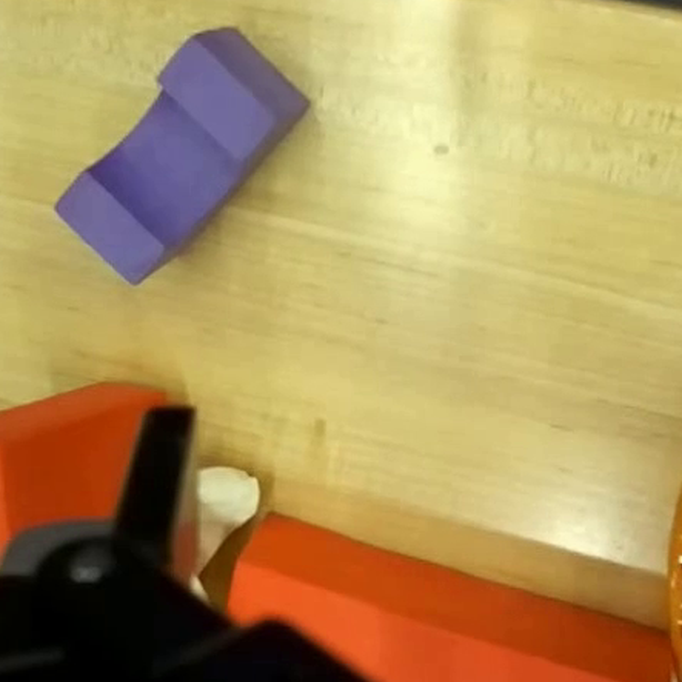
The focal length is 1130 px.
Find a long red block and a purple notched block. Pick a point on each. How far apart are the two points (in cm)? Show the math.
Long red block: at (476, 648), depth ≈ 37.6 cm
Purple notched block: at (140, 202), depth ≈ 36.3 cm
Offset across the image ≈ 18.4 cm
Depth offset = 37.6 - 36.3 = 1.3 cm
Total distance = √(offset across the image² + depth offset²) = √(18.4² + 1.3²) = 18.4 cm
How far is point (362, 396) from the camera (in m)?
0.397
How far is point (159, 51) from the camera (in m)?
0.380
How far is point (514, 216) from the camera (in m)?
0.364
